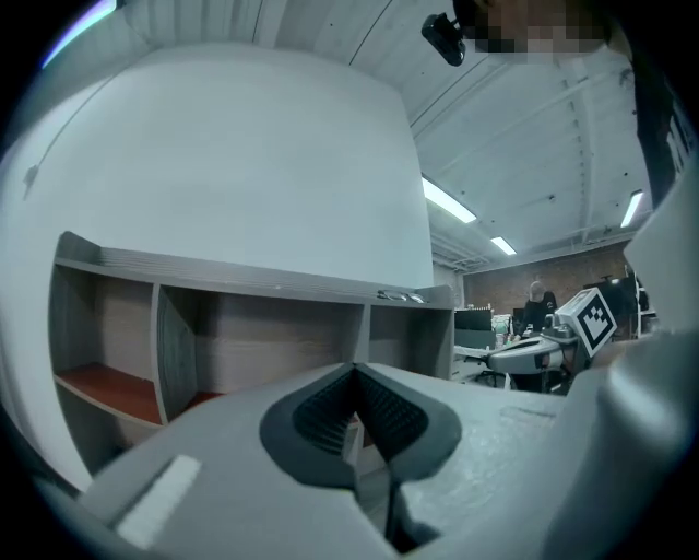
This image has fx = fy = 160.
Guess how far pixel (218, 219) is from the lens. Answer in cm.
Depth: 28.1 centimetres.

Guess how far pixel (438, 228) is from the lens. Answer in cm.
Depth: 285.4 centimetres.

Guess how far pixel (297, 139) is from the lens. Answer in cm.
Depth: 38.2 centimetres.

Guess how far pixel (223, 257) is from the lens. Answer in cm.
Depth: 27.9 centimetres.

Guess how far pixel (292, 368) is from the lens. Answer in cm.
Depth: 31.4 centimetres.

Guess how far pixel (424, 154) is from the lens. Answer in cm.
Depth: 143.0 centimetres.

